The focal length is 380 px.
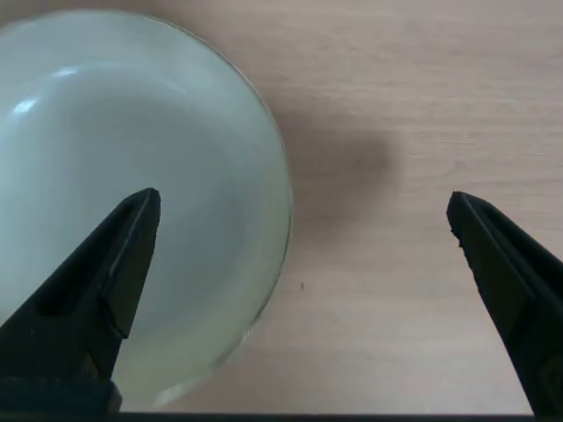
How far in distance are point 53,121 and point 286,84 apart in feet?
0.354

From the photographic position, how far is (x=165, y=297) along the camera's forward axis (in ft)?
0.567

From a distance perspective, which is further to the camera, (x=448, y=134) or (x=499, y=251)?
(x=448, y=134)

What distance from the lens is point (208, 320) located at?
0.167 meters

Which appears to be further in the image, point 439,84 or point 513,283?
point 439,84

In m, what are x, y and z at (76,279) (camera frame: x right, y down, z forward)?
(-0.044, 0.015, 0.081)

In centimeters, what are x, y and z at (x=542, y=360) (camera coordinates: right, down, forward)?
(5.4, 3.1, 7.9)

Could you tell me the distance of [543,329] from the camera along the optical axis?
0.078m

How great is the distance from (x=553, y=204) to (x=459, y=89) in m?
0.072

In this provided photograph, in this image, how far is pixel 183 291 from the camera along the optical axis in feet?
0.567

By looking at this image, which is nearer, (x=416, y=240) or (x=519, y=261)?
(x=519, y=261)

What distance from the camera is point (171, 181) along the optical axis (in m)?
0.177

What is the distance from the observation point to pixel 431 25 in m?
0.186

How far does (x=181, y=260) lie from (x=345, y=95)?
110 millimetres

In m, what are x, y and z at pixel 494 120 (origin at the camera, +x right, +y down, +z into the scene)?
(0.104, -0.045, 0.187)

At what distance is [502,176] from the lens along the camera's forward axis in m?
0.186

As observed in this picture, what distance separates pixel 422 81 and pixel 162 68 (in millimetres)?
122

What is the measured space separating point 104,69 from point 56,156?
0.045 meters

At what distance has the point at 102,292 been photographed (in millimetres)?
79

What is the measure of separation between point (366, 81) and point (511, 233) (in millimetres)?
114

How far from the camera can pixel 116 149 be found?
0.577ft
